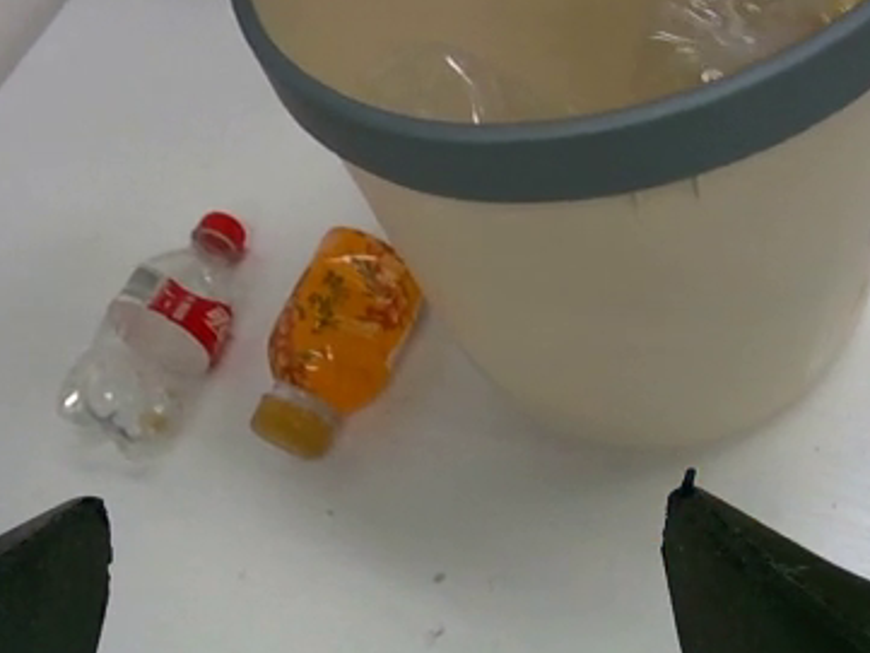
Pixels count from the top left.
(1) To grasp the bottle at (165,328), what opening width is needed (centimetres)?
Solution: 6.4 cm.
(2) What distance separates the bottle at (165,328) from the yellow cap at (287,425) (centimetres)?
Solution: 9.5 cm.
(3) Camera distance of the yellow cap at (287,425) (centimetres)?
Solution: 48.4 cm.
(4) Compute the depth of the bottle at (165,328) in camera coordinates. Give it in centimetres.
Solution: 51.9 cm.
